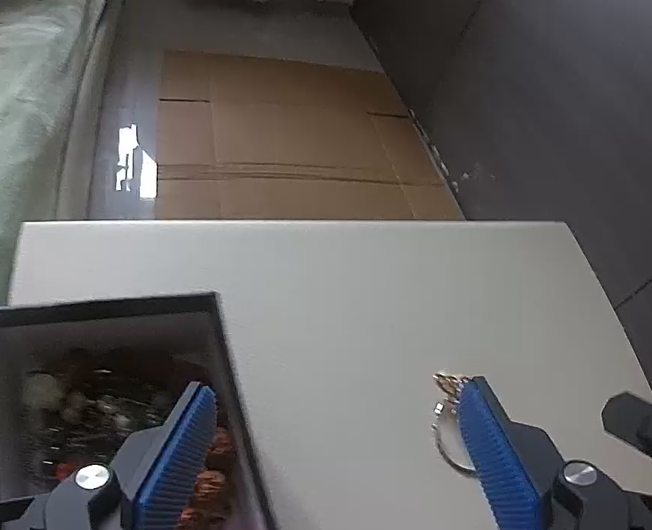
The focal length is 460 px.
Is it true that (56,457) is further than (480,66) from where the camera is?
No

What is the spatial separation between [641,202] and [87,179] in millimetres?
897

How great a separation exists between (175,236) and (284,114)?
35.76 inches

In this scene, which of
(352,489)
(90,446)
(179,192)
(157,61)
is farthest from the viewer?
(157,61)

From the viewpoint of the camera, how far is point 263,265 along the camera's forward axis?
27.5 centimetres

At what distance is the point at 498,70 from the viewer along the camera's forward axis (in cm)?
91.0

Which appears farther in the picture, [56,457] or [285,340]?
[285,340]

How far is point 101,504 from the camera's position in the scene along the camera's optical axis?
0.07m

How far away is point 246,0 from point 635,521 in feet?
5.68

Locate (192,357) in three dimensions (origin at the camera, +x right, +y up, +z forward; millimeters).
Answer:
(-59, -40, 194)

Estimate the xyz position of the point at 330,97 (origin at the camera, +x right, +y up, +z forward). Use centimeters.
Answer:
(1.1, 45.6, 120.3)

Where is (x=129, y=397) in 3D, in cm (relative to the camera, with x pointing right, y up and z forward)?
(-8.6, -5.8, 18.3)

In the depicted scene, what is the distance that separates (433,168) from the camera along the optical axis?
3.749 ft

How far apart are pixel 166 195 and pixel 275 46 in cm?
70.3

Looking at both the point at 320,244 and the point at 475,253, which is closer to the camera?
the point at 320,244

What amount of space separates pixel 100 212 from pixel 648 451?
0.86 m

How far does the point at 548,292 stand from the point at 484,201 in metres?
0.71

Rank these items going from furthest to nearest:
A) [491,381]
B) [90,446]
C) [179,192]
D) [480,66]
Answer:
[480,66]
[179,192]
[491,381]
[90,446]

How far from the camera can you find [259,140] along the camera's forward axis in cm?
101.7

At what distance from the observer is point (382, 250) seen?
310 mm

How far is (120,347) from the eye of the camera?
0.608 feet

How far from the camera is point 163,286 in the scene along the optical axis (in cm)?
24.6

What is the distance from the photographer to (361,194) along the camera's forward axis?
3.306 feet
